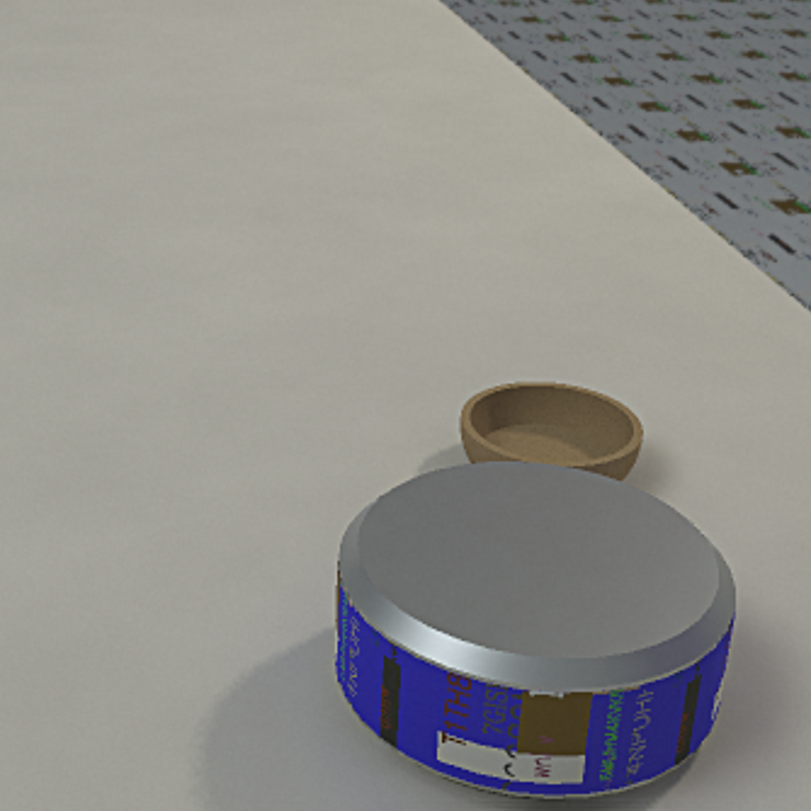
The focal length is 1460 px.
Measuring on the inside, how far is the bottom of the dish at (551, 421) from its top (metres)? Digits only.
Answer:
0.011
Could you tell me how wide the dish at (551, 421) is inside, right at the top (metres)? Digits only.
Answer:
0.046
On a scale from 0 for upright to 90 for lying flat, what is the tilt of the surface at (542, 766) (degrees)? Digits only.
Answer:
0
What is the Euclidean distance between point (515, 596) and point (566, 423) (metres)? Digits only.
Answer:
0.142
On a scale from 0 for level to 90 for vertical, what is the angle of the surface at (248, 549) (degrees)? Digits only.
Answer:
0
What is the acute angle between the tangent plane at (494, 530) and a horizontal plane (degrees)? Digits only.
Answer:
0
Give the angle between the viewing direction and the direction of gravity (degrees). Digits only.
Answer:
63
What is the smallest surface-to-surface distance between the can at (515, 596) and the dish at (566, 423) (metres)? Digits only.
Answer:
0.032
